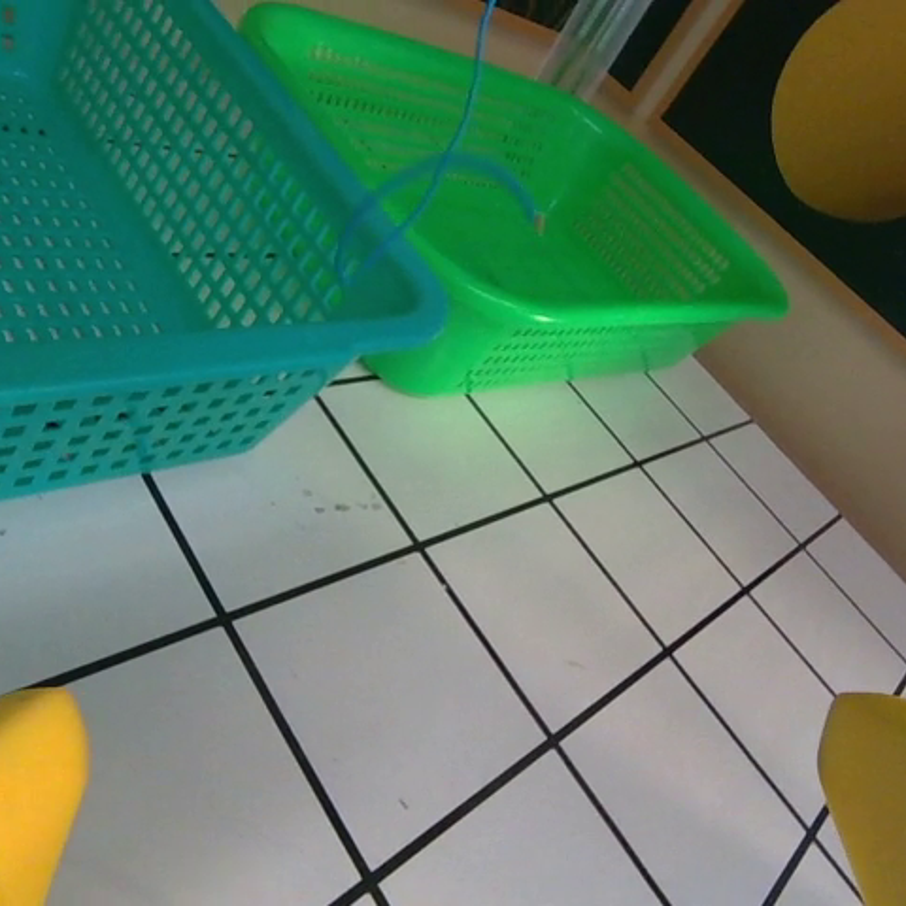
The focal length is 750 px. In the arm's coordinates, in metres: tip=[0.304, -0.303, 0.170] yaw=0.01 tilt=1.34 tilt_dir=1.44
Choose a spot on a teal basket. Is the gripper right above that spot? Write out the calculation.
Teal basket: at (93, 208)
Spot straight below the gripper: below the image
Gap right in the image ≈ -0.122 m
Gap up in the image ≈ 0.314 m
Image right, in the arm's axes = (cos(yaw), sin(yaw)) = (cos(0.01), sin(0.01)) = (1.000, 0.010)
Image up, in the arm's axes = (-sin(yaw), cos(yaw)) = (-0.010, 1.000)
Move = gap right · image right + gap up · image up = -0.122 · (1.000, 0.010) + 0.314 · (-0.010, 1.000) = (-0.125, 0.313) m
Goal = tip + move = (0.304, -0.303) + (-0.125, 0.313) = (0.179, 0.010) m
Distance to move = √((-0.125)² + 0.313²) = 0.337 m
Lined up (within 0.02 m)? 0.337 ≥ 0.02, so no
